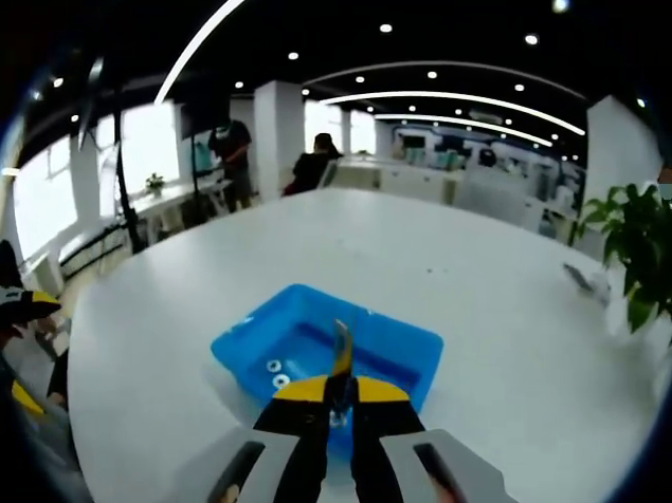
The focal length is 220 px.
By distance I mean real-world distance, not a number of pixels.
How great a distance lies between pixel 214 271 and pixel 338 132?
5.60 m

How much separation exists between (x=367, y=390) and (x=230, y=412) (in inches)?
6.09

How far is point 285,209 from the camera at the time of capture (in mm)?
741

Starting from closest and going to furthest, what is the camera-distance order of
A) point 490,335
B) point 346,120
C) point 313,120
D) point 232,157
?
point 490,335
point 232,157
point 313,120
point 346,120

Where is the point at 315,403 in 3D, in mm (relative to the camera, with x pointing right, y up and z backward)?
(-8, -58, -72)

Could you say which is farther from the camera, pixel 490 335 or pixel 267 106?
pixel 267 106

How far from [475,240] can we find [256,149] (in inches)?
159.98

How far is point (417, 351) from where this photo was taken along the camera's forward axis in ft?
0.59

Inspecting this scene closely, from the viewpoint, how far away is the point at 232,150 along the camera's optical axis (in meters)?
2.11

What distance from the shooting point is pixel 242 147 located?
219.8 centimetres

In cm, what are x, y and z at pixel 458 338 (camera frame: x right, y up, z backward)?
(14.9, -10.4, -22.9)

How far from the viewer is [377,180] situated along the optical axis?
12.307ft

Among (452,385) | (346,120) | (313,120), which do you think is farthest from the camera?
(346,120)

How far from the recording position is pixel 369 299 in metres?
0.31

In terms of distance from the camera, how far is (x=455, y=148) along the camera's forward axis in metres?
4.22

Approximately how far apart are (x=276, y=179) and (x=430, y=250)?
3.65m

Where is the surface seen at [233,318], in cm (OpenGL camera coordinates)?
(-13.8, -8.8, -26.8)

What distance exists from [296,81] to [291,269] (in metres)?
4.16

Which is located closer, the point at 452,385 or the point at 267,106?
the point at 452,385

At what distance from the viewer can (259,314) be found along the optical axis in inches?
8.30

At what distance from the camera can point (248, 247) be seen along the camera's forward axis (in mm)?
471

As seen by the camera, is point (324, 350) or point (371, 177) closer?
point (324, 350)

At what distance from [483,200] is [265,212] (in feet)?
4.04
